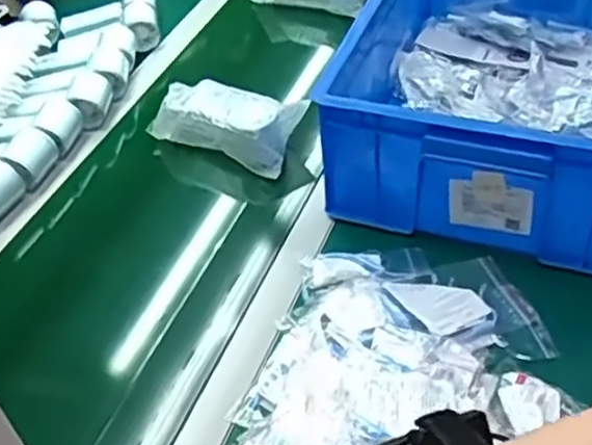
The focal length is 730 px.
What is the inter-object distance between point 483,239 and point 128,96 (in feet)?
1.779

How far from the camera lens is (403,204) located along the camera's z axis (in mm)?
768

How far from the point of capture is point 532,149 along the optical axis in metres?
0.644

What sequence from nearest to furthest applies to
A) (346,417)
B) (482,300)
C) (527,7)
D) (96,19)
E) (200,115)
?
(346,417), (482,300), (200,115), (527,7), (96,19)

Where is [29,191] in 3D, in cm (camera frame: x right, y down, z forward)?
(-32.0, -3.7, 86.7)

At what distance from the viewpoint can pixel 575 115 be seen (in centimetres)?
83.3

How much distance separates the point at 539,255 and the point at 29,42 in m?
0.754

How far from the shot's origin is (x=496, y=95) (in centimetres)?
92.2

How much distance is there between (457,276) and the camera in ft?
2.375

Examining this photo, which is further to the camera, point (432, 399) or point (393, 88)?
point (393, 88)

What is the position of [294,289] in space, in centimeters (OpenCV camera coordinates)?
(-0.2, 6.8, 75.1)

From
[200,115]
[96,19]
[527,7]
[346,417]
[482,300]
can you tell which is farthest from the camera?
[96,19]

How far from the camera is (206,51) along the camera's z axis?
1.468m

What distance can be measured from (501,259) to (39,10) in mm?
802

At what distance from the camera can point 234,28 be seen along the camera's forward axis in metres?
1.402

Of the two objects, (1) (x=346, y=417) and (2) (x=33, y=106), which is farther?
(2) (x=33, y=106)

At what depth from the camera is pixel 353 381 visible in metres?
0.615

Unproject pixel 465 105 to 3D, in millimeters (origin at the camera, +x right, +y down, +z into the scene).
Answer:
(211, -145, 915)

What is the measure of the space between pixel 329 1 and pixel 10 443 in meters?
0.901

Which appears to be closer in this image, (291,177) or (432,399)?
(432,399)

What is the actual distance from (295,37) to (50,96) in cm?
43.0

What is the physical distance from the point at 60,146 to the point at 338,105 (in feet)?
1.314

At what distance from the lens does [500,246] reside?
2.485ft
